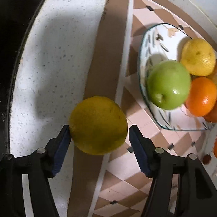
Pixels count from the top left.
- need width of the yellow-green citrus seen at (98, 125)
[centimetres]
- About 5 centimetres
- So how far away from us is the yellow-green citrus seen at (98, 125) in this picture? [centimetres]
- About 10 centimetres
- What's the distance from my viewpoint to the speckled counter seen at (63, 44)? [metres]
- About 0.13 metres
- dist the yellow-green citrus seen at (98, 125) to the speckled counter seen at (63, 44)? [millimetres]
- About 101 millimetres
